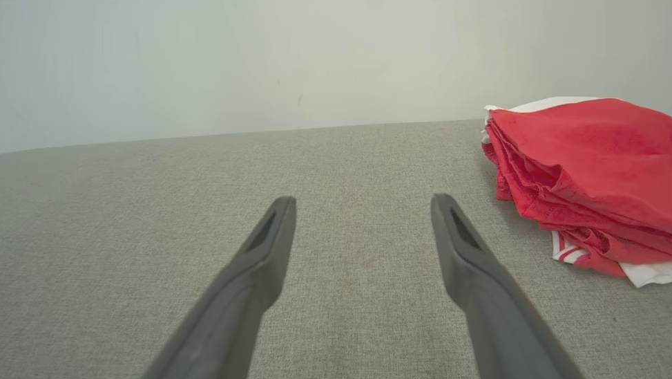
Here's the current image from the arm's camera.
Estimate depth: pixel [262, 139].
46.3 cm
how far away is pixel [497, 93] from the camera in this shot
59.1 cm
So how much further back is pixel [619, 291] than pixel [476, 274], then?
11.3 cm
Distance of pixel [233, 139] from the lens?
47.6 cm
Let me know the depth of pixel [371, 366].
18.3 cm
